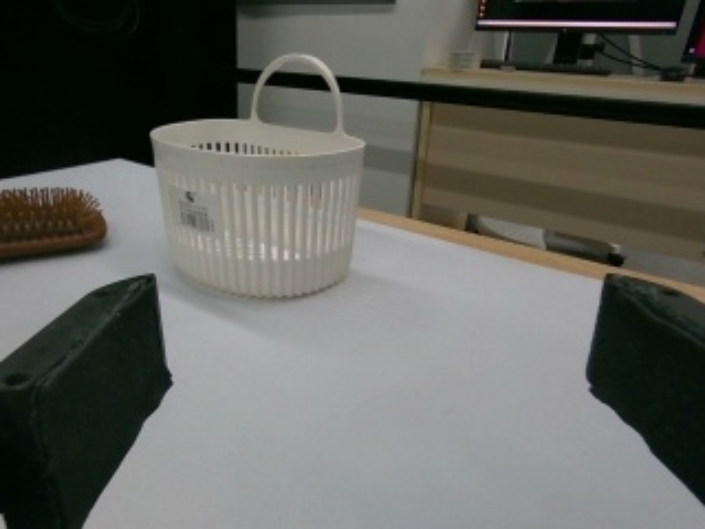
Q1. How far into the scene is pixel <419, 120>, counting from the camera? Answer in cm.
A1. 146.9 centimeters.

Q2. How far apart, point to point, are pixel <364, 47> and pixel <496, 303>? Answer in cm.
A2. 131.0 centimeters.

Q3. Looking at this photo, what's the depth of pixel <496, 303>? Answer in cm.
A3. 34.6 centimeters.

